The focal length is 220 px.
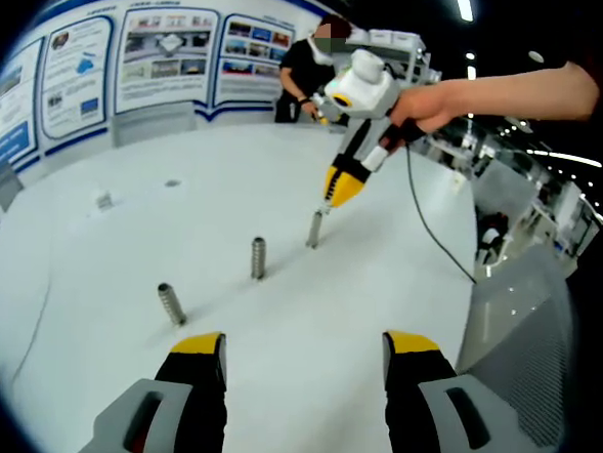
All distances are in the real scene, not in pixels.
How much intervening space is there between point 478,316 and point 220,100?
2484 mm

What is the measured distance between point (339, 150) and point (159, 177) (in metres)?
0.429

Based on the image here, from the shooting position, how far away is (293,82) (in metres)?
1.179

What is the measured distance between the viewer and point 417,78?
2.133 metres

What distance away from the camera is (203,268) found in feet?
0.836

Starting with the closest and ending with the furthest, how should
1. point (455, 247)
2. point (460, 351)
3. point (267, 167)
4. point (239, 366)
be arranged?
point (239, 366) → point (460, 351) → point (455, 247) → point (267, 167)

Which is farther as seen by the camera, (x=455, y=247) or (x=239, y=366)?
(x=455, y=247)

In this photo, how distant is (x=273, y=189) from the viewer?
0.466 metres

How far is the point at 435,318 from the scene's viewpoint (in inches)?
9.41

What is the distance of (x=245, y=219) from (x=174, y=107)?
850mm

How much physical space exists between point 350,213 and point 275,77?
2520 millimetres

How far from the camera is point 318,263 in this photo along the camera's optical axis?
0.977ft

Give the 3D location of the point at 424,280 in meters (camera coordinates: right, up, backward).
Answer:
(0.196, -0.084, -0.300)

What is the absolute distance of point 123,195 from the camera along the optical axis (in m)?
0.356

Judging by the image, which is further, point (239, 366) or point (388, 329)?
point (388, 329)

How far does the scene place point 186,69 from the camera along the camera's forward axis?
55.95 inches

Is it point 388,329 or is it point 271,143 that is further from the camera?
point 271,143

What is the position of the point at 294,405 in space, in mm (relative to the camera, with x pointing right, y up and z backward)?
(-6, -155, -142)

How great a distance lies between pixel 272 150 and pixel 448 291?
2.193 feet

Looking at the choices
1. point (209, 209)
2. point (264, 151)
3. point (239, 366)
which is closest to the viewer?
point (239, 366)

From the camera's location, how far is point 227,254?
283mm

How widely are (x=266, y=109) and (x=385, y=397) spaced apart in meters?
2.784

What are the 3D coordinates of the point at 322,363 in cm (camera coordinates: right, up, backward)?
(2.1, -13.3, -18.1)
